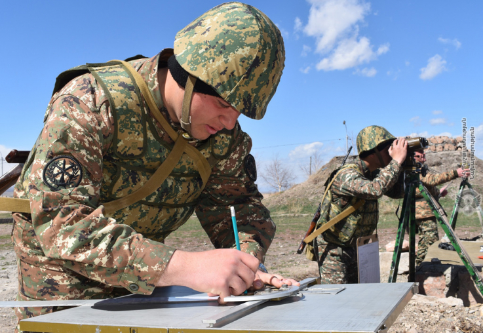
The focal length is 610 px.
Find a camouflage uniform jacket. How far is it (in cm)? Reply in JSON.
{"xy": [113, 177], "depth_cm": 156.0}
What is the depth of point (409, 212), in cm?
355.8
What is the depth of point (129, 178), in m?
1.591
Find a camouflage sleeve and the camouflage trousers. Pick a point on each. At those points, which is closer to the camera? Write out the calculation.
Camouflage sleeve: at (80, 204), depth ≈ 133.9 cm
Camouflage trousers: at (54, 288), depth ≈ 148.6 cm
Comparison: 133.9 < 148.6
Closer to the camera: camouflage sleeve
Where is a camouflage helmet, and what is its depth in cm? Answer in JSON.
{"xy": [372, 138], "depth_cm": 369.9}
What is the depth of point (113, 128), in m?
1.511
